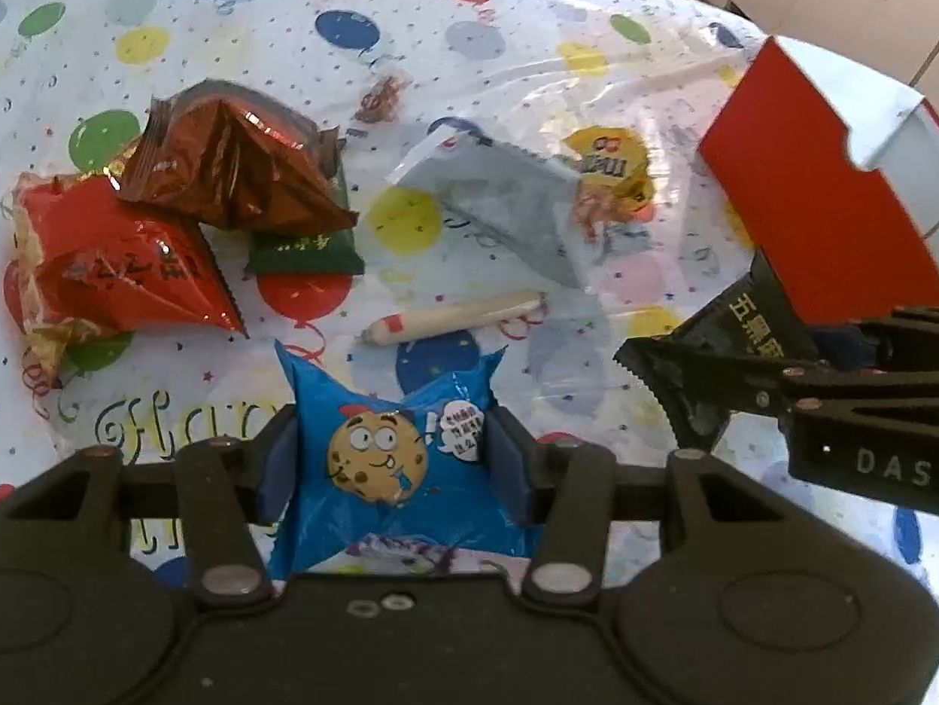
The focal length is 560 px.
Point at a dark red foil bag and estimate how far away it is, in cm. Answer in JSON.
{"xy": [231, 166], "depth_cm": 20.8}
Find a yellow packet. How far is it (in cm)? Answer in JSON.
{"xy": [615, 166], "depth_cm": 27.9}
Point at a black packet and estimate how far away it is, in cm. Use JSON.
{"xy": [747, 312], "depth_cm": 16.5}
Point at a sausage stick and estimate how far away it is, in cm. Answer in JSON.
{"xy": [457, 317], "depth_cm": 23.6}
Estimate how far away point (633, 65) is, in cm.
39.0
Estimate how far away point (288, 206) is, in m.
0.218
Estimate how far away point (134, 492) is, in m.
0.086
